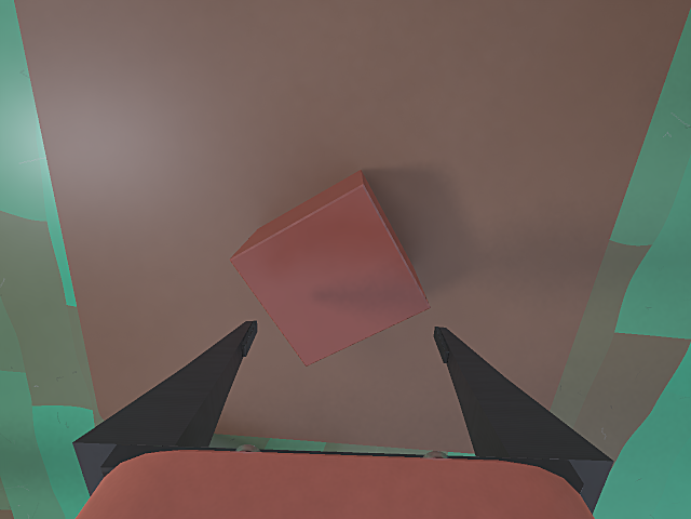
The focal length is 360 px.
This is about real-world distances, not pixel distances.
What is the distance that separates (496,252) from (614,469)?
19.1cm

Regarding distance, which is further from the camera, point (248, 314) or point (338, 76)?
point (248, 314)

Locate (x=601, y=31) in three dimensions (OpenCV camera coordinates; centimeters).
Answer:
(11.4, -10.1, 15.9)

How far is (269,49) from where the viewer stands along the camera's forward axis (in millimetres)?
164

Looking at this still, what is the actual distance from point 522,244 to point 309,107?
0.132 m

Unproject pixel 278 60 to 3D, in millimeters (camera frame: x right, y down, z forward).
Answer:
(-31, -92, 166)

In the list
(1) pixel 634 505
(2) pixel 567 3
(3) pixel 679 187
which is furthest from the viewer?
(1) pixel 634 505

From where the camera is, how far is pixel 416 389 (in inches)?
9.02

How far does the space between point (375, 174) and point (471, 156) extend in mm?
48

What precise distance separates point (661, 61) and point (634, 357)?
162mm

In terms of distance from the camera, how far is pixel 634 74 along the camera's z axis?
165 mm

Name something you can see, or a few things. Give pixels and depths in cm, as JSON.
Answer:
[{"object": "block", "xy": [332, 270], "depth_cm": 14.9}]

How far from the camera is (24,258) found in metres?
0.204

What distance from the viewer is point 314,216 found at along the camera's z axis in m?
0.141

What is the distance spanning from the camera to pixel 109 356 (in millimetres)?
225

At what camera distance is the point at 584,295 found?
204 mm

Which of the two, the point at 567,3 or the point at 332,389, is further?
the point at 332,389

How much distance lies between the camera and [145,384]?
9.14 inches
